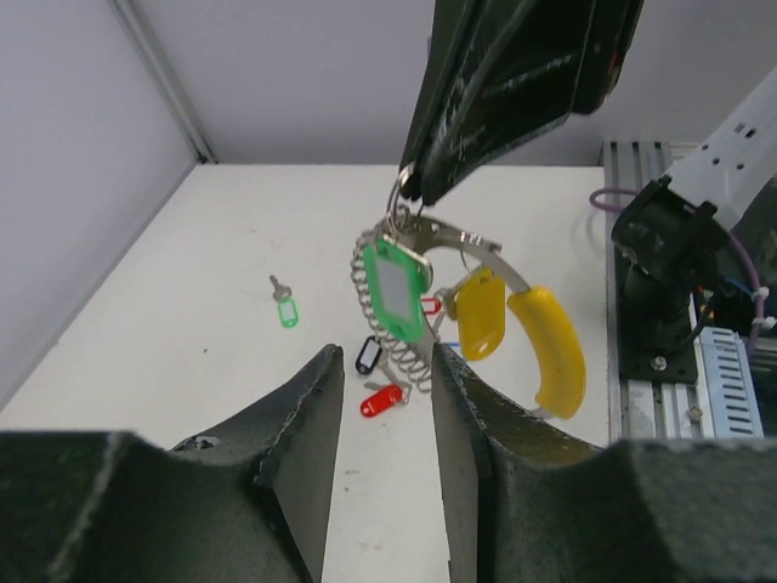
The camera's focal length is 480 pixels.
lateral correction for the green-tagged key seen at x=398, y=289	0.3 centimetres right
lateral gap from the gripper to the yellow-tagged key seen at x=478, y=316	3.3 centimetres right
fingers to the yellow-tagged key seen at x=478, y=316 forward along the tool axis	2.7 centimetres
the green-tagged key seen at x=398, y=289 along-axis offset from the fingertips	2.5 centimetres
